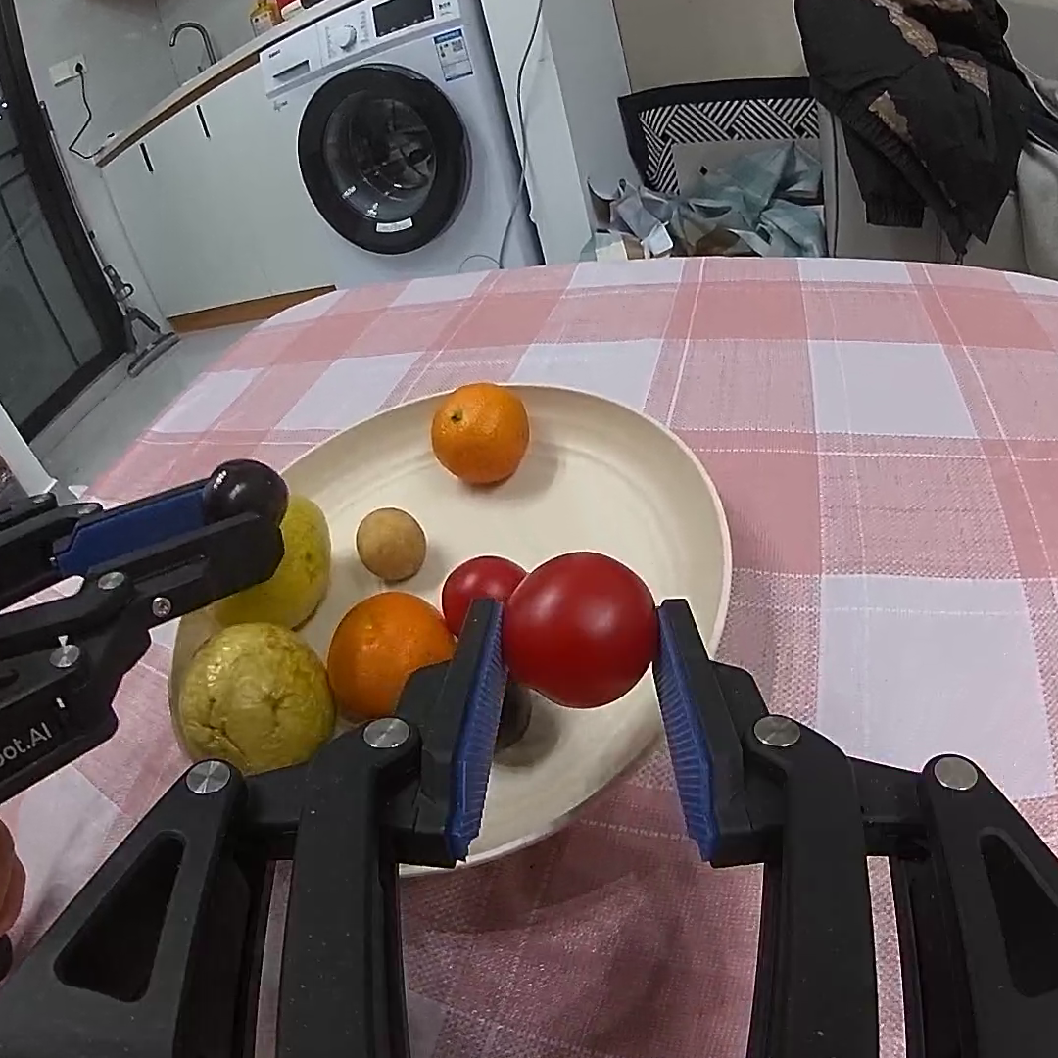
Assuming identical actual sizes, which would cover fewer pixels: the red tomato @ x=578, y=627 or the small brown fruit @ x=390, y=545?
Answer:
the small brown fruit
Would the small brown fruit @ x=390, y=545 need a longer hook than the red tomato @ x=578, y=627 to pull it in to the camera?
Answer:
yes
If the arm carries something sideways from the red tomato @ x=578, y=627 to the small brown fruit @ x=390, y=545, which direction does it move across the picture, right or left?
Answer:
left
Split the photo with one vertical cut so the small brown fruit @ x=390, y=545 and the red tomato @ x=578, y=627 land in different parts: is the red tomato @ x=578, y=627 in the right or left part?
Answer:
right
